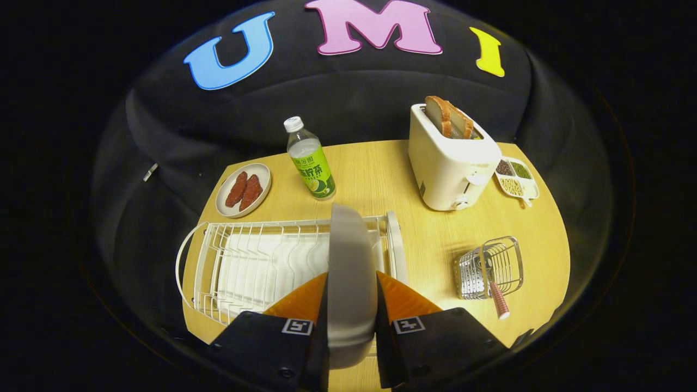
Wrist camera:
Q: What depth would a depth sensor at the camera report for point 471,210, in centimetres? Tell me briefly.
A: Approximately 32.6 centimeters.
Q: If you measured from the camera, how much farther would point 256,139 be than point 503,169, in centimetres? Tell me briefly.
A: Point 256,139 sits 16.6 centimeters further back.
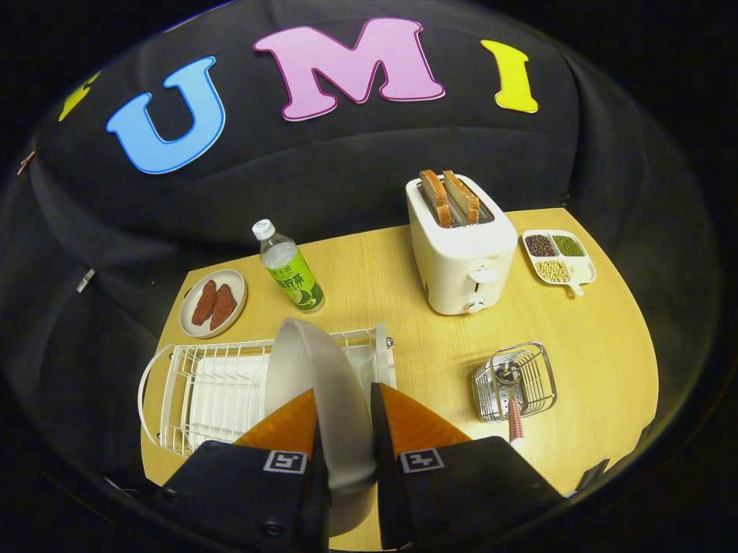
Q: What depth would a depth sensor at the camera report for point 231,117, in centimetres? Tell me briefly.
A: Approximately 35.7 centimeters.
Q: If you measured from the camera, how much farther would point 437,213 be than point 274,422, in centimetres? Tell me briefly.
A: Point 437,213 sits 24.2 centimeters further back.
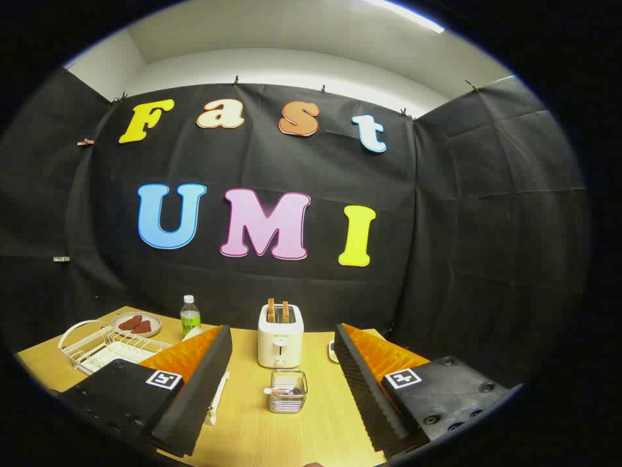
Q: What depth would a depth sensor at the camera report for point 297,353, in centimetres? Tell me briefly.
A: Approximately 48.4 centimeters.
